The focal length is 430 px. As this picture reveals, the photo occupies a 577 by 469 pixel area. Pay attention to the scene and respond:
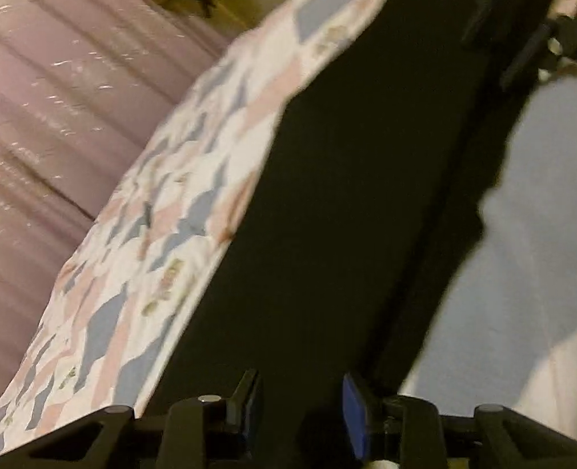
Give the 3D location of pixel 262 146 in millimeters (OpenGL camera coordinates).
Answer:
(-34, 116, -553)

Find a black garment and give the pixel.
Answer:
[339,197]

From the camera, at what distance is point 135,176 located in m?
1.166

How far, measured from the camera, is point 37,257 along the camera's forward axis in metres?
1.679

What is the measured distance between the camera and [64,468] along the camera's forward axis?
61 millimetres

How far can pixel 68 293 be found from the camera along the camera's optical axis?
1029 millimetres

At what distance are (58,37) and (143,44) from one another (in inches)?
17.69

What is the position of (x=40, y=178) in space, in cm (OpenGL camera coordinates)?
(-111.0, 27.7, -168.1)

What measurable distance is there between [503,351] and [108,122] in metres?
2.035

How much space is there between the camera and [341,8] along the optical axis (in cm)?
71.0

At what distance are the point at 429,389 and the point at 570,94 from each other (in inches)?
6.65

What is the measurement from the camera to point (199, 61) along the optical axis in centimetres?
209.1

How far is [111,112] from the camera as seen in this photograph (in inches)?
73.31

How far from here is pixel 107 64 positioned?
72.55 inches

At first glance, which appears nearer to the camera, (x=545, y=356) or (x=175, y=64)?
(x=545, y=356)

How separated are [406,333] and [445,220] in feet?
0.204

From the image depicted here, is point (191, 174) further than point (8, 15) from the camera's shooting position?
No
